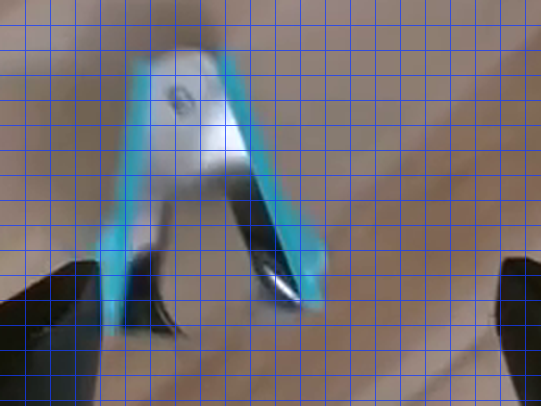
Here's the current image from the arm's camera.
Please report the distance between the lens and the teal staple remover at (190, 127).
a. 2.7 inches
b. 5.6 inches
b

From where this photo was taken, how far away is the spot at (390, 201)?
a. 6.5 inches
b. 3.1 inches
a

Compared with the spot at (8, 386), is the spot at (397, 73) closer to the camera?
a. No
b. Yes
a

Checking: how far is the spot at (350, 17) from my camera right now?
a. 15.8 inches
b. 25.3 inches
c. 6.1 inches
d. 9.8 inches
c

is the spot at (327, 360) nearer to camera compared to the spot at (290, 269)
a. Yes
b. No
b

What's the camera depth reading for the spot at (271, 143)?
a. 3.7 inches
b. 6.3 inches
b

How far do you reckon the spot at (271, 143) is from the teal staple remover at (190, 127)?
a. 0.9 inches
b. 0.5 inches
a

